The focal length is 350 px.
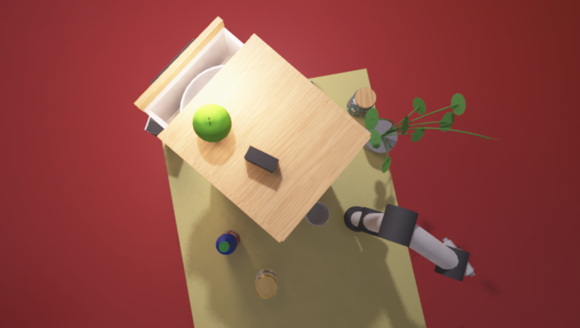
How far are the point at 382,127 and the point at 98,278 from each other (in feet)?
5.13

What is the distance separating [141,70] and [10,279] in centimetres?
123.6

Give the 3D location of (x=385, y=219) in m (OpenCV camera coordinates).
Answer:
(0.202, 0.118, 0.733)

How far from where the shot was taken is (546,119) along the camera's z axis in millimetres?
1990

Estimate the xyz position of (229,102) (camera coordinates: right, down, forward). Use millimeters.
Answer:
(-112, -114, 642)

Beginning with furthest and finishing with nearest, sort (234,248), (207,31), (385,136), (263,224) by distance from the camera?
(385,136) > (234,248) > (207,31) > (263,224)

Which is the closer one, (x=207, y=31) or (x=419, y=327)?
(x=207, y=31)

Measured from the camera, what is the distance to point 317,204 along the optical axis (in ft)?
4.05

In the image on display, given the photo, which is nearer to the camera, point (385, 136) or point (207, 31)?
point (207, 31)

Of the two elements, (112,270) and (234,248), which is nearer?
(234,248)

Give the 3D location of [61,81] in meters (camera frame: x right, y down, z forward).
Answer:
(-1.209, -0.436, 1.829)

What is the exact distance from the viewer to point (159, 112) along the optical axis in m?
0.71

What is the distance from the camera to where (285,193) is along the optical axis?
632mm

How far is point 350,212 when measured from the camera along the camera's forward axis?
3.969 feet

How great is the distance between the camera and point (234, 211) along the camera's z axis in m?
1.22

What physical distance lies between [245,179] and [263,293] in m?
0.60

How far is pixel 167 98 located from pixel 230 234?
0.53 meters

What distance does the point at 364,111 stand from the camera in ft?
3.94

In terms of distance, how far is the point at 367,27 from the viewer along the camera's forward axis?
1.98m

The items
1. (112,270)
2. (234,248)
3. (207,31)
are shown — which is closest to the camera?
(207,31)

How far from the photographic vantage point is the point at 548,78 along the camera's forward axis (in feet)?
6.62

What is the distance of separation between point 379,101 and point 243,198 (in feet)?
4.90

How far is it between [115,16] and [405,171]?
179.5cm
